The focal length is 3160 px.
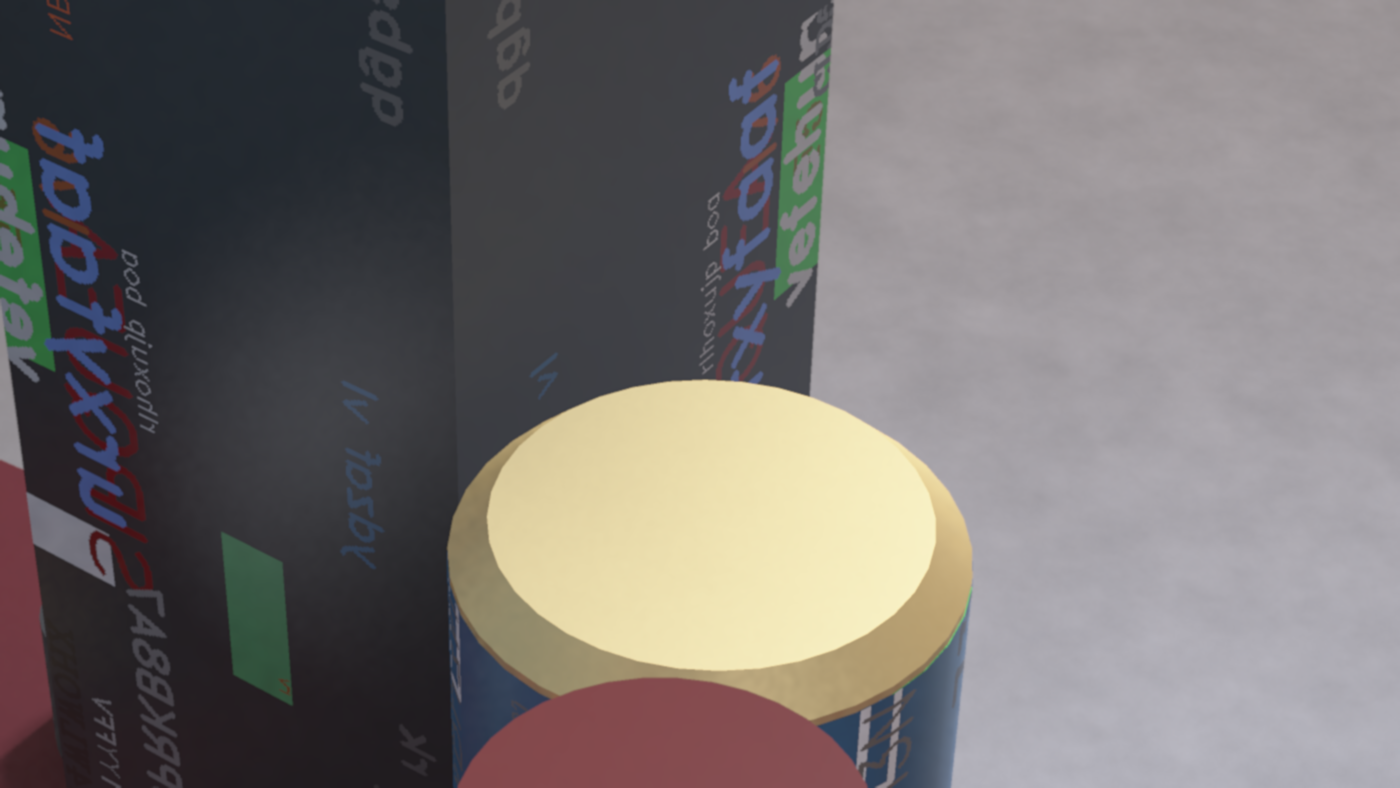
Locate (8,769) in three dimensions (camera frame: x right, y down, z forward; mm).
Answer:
(-104, 56, 473)

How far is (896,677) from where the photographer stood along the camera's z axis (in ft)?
0.997

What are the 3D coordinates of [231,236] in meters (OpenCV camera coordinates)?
(-0.051, -0.017, 0.347)

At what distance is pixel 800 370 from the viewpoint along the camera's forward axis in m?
0.410

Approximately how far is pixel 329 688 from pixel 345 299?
2.40 inches

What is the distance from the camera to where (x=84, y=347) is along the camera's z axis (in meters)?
0.374

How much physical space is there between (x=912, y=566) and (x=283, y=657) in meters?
0.102

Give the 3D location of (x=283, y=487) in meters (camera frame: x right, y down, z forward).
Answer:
(-0.048, 0.011, 0.365)

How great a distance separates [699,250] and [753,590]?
75 millimetres

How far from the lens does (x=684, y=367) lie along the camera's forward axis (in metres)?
0.381

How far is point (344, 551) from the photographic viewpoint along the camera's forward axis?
364mm

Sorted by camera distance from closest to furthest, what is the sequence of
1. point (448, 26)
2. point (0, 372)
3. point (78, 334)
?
point (448, 26), point (78, 334), point (0, 372)

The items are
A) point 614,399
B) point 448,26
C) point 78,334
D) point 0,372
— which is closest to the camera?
point 448,26

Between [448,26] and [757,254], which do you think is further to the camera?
[757,254]

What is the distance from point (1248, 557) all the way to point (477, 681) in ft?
4.989

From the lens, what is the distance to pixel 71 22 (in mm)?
344

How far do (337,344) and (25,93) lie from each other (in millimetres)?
47

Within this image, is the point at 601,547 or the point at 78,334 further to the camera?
the point at 78,334

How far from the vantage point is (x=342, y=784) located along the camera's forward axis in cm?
38.9

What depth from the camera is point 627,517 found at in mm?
316

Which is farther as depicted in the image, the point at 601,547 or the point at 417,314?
the point at 417,314

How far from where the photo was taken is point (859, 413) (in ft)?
6.197

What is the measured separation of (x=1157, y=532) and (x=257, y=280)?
149.7cm
